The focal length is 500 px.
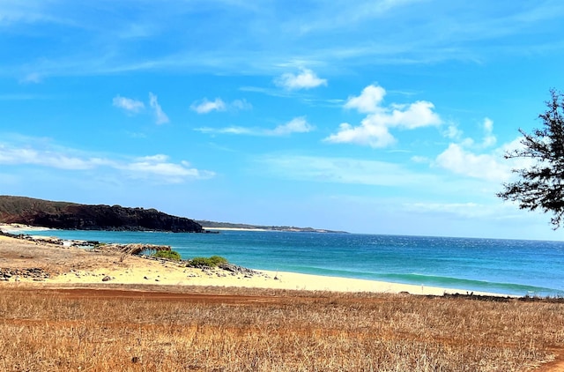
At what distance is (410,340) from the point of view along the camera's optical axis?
36.4ft

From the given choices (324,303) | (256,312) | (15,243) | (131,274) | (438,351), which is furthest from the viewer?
(15,243)

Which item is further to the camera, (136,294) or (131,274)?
(131,274)

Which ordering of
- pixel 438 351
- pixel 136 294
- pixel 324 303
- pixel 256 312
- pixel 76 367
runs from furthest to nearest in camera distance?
1. pixel 136 294
2. pixel 324 303
3. pixel 256 312
4. pixel 438 351
5. pixel 76 367

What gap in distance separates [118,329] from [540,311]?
568 inches

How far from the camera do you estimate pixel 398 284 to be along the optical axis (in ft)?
152

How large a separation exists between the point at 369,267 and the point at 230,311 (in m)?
58.4

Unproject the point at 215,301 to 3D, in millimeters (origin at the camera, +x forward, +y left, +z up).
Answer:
(19609, 2624, -4570)

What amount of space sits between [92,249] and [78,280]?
26.0 m

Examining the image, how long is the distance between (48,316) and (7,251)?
37.1 m

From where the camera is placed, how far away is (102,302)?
56.7ft

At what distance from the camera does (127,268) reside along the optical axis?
39.5 meters

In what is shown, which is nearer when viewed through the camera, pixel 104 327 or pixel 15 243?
pixel 104 327

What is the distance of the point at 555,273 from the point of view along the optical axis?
73.5m

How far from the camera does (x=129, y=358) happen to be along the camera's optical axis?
29.0 ft

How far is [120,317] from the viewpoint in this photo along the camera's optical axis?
14.1 metres

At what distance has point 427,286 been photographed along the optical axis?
161ft

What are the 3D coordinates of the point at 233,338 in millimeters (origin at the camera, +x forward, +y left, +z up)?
(10875, 1070, -3344)

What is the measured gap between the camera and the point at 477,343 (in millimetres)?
11383

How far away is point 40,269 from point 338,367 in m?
31.7

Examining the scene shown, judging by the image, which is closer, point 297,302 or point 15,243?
point 297,302

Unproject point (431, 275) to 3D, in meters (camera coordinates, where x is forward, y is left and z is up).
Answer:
(62.03, -18.63, -11.16)

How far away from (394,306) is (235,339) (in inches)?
351
